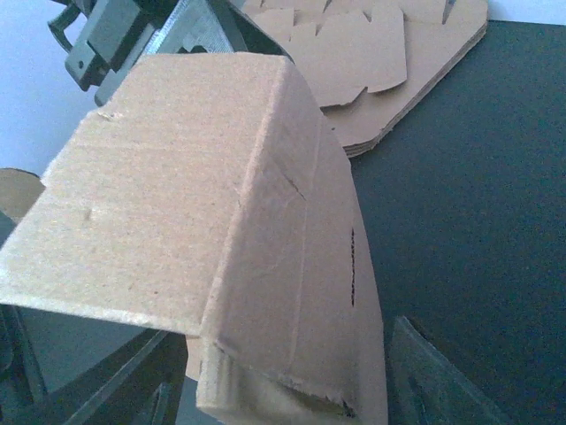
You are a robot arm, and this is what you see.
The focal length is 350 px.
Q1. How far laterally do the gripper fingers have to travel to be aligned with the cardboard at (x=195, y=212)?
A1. For the cardboard at (x=195, y=212): 1.9 cm to the left.

